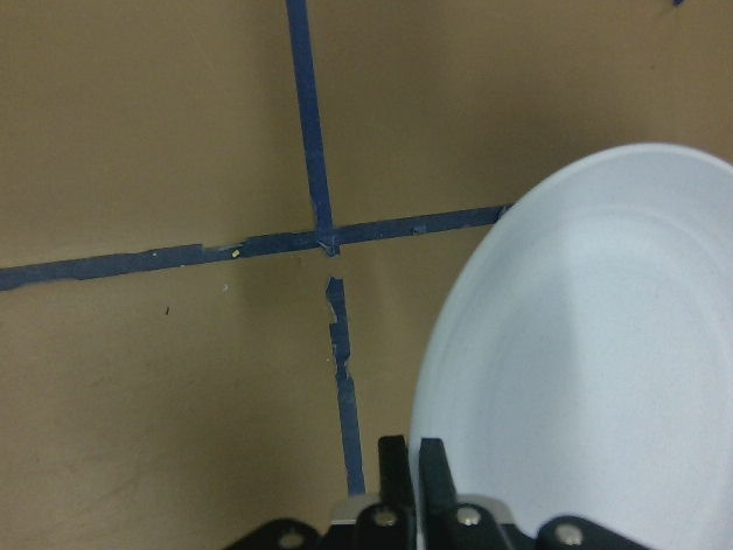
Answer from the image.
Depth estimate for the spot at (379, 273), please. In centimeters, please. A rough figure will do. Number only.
30

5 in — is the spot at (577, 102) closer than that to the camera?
Nope.

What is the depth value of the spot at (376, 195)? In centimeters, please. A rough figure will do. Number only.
29

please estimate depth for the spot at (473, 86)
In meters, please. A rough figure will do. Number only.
0.30

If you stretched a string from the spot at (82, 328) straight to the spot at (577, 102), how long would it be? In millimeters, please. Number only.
296

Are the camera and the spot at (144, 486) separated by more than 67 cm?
Nope.

